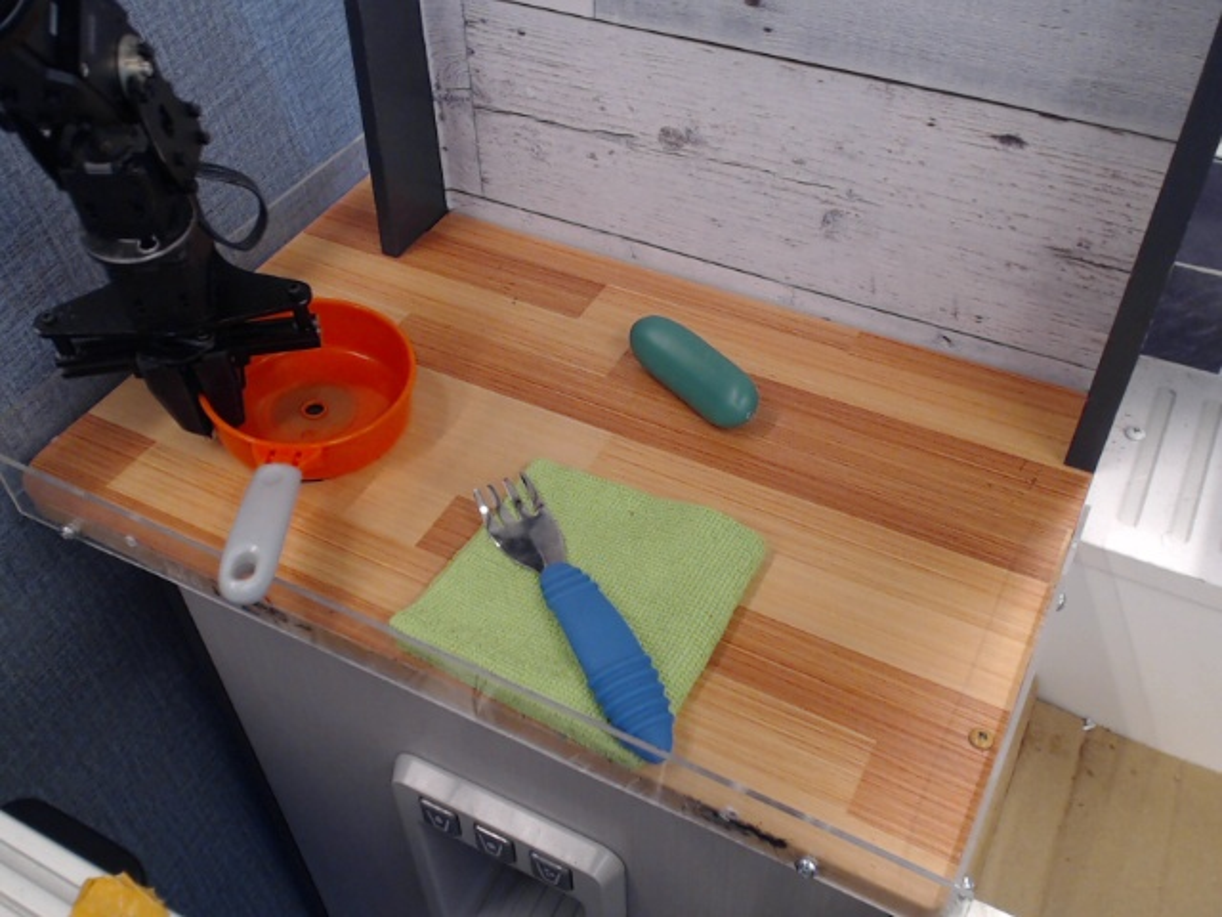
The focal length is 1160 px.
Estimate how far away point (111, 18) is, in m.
0.342
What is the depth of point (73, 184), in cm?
38.2
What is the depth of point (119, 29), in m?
0.347
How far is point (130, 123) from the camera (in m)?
0.363
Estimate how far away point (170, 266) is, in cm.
41.6
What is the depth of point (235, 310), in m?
0.447
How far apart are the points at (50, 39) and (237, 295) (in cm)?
14.5
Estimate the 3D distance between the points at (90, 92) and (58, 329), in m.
0.138
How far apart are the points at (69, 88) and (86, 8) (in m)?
0.025
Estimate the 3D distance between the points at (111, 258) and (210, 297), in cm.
5.2
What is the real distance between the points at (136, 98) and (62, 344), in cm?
13.4
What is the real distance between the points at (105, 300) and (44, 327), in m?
0.024
